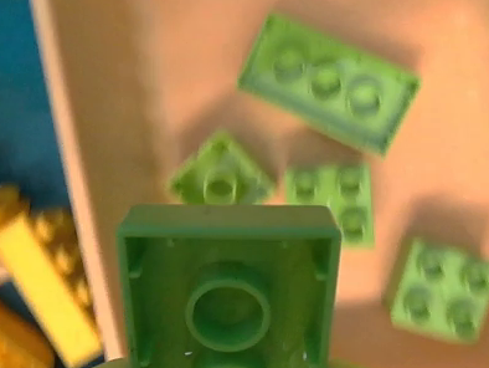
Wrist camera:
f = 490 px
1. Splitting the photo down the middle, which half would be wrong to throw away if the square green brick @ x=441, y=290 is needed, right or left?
right
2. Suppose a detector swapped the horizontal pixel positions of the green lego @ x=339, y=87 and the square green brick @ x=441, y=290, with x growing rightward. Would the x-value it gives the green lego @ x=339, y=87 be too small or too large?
too large
